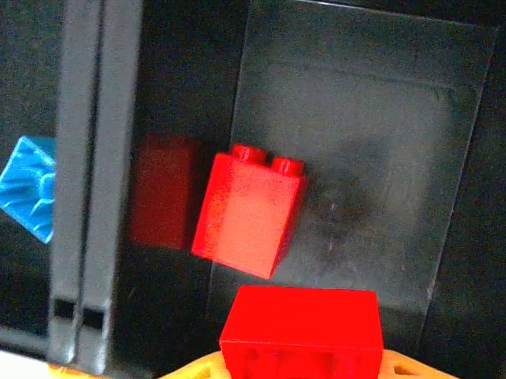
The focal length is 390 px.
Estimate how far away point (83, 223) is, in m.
0.101
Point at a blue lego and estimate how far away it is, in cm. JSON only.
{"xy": [23, 191], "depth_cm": 17.3}
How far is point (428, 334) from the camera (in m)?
0.163
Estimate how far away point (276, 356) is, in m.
0.074
